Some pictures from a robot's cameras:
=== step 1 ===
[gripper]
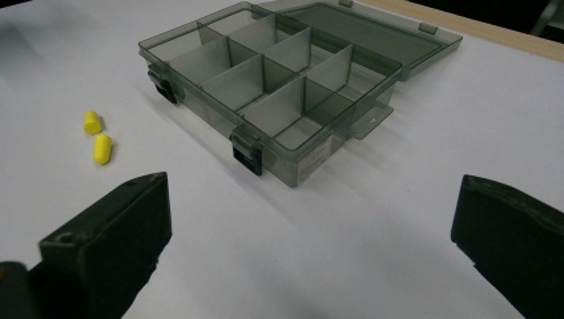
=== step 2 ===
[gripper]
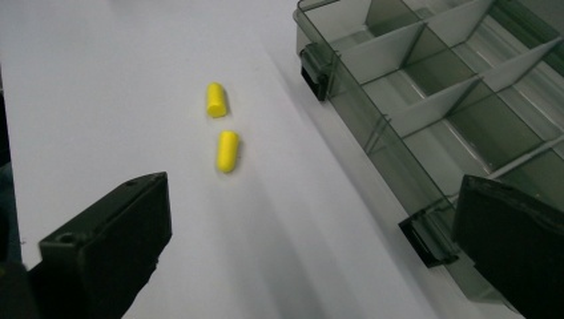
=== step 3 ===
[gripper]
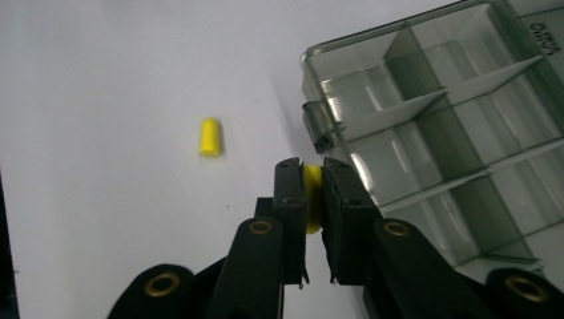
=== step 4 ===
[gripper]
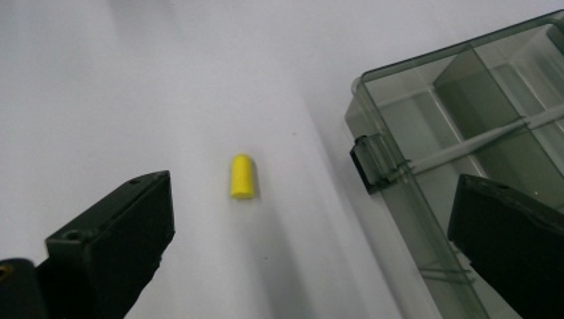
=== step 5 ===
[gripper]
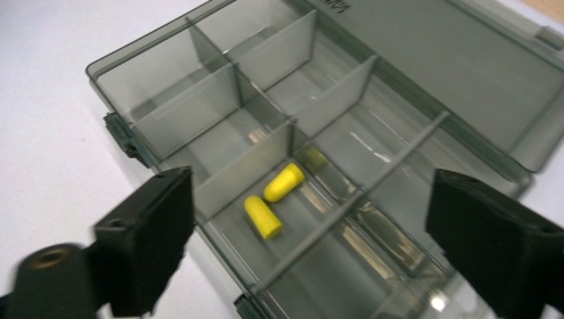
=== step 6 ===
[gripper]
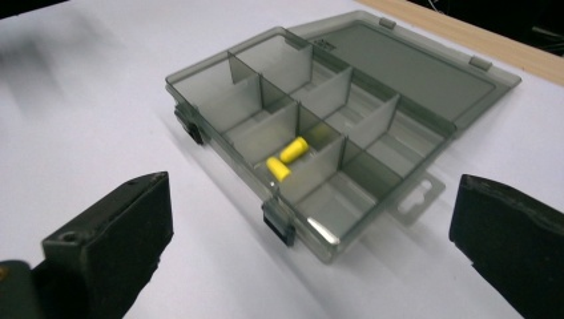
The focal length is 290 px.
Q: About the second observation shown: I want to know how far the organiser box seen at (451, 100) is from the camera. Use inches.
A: 6.7
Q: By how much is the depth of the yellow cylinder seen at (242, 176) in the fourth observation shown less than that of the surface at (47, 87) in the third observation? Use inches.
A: 1.8
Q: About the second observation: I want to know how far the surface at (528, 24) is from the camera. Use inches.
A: 7.2
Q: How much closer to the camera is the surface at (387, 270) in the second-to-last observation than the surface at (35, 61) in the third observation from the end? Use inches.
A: 1.5
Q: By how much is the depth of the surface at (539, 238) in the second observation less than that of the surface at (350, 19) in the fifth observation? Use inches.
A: 6.4
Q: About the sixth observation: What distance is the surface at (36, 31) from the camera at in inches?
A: 15.4
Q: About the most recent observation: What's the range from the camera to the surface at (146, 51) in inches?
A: 13.8
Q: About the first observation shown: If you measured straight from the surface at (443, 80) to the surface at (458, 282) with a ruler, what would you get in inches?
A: 7.8
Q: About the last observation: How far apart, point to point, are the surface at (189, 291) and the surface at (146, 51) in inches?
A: 11.6
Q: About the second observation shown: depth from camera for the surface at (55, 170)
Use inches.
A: 7.2
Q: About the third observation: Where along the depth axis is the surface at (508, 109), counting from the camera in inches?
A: 7.8
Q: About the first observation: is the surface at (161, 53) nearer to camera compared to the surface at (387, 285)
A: no
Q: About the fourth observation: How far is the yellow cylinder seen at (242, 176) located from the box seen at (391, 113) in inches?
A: 3.9
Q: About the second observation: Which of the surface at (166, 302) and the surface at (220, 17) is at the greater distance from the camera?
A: surface at (220, 17)
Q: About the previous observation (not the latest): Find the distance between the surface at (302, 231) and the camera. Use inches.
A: 6.3
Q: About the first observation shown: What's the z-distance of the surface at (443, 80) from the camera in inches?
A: 11.0
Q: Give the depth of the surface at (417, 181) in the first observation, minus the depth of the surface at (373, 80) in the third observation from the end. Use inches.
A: 2.3
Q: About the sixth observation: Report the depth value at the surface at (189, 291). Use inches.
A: 7.1
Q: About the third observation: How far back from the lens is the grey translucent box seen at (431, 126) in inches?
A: 7.0
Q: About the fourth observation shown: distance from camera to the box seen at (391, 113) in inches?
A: 7.0
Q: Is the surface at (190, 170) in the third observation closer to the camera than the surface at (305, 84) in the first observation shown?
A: yes
